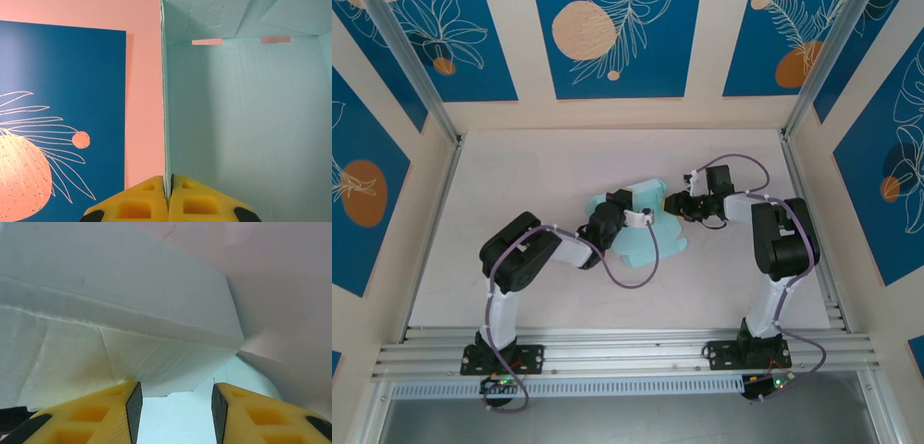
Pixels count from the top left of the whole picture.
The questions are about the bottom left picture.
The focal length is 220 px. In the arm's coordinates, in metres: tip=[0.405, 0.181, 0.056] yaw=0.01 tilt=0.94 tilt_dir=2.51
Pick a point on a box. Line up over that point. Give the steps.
Box: at (109, 293)
Going straight down, the gripper lands at: (229, 376)
Gap right in the picture ≈ 0.010 m (measured parallel to the ground, though from here the point appears left of the landing spot)
Gap up in the picture ≈ 0.039 m
Picture right, in the arm's axes = (cos(yaw), sin(yaw)) = (cos(0.01), sin(0.01)) = (1.000, 0.010)
Picture up, in the arm's axes = (-sin(yaw), cos(yaw)) = (-0.010, 1.000)
Move = gap right * picture right + gap up * picture up = 0.010 * (1.000, 0.010) + 0.039 * (-0.010, 1.000) = (0.010, 0.039) m
New position = tip + move = (0.405, 0.181) + (0.010, 0.039) = (0.415, 0.220) m
Distance to move = sqrt(0.010^2 + 0.039^2) = 0.040 m
Lined up before the move (within 0.02 m)? 0.040 >= 0.02, so no
